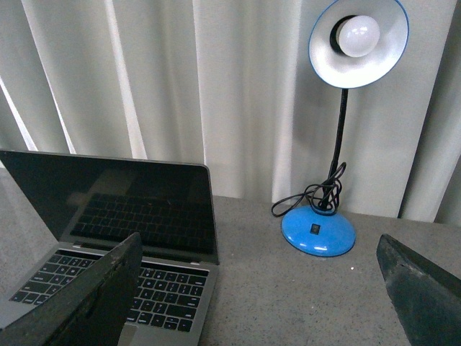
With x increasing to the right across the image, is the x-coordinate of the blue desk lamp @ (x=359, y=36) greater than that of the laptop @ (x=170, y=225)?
Yes
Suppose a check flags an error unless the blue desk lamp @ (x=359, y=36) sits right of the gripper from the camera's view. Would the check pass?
Yes
